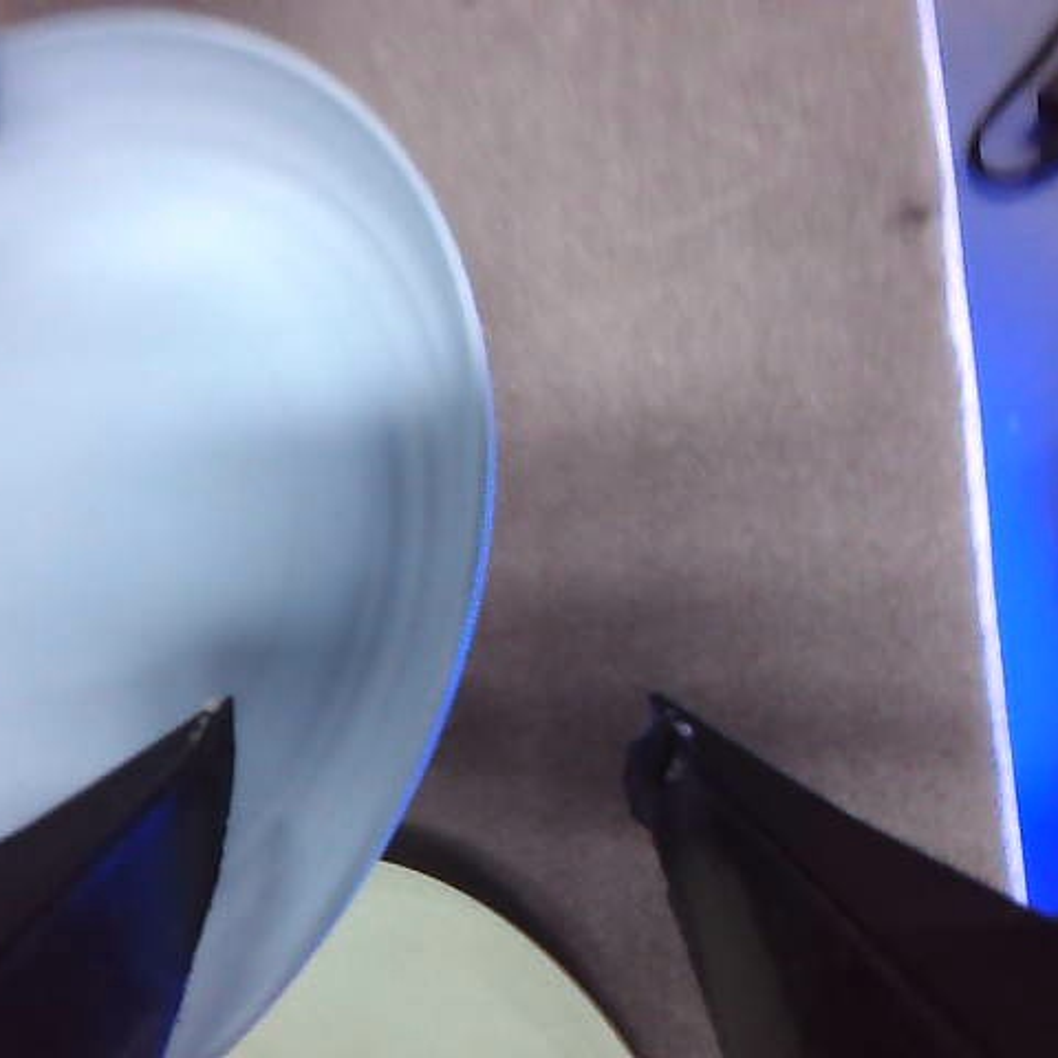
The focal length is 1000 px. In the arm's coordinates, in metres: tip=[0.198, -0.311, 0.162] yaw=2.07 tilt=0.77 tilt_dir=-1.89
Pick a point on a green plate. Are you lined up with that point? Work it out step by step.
Green plate: at (446, 979)
Spot straight below the gripper: (791, 738)
Offset right in the image ~ -0.102 m
Offset up in the image ~ -0.068 m
Image right, in the arm's axes = (cos(yaw), sin(yaw)) = (cos(2.07), sin(2.07)) = (-0.479, 0.878)
Image up, in the arm's axes = (-sin(yaw), cos(yaw)) = (-0.878, -0.479)
Move = offset right * image right + offset up * image up = -0.102 * (-0.479, 0.878) + (-0.068) * (-0.878, -0.479) = (0.109, -0.057) m
New position = tip + move = (0.198, -0.311) + (0.109, -0.057) = (0.307, -0.368) m
Length of the move = sqrt(0.109**2 + (-0.057)**2) = 0.123 m
Lined up (within 0.02 m)? 0.123 >= 0.02, so no
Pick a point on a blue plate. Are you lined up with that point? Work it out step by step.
Blue plate: at (47, 441)
Spot straight below the gripper: (791, 738)
Offset right in the image ~ -0.118 m
Offset up in the image ~ 0.066 m
Image right, in the arm's axes = (cos(yaw), sin(yaw)) = (cos(2.07), sin(2.07)) = (-0.479, 0.878)
Image up, in the arm's axes = (-sin(yaw), cos(yaw)) = (-0.878, -0.479)
Move = offset right * image right + offset up * image up = -0.118 * (-0.479, 0.878) + 0.066 * (-0.878, -0.479) = (-0.001, -0.135) m
New position = tip + move = (0.198, -0.311) + (-0.001, -0.135) = (0.197, -0.446) m
Length of the move = sqrt((-0.001)**2 + (-0.135)**2) = 0.135 m
Lined up (within 0.02 m)? 0.135 >= 0.02, so no
